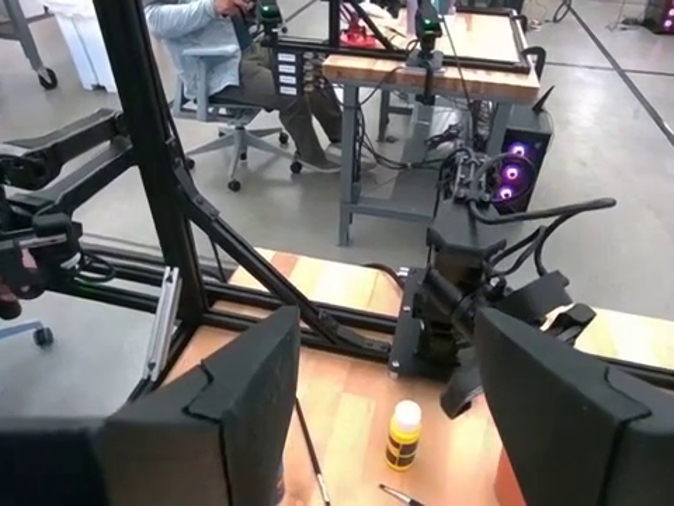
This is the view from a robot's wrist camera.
the yellow bottle left-right relation to gripper: right
vertical error from the gripper axis to the yellow bottle, wrist view (mm; count up as positive): -269
the yellow bottle depth from viewpoint (mm): 469
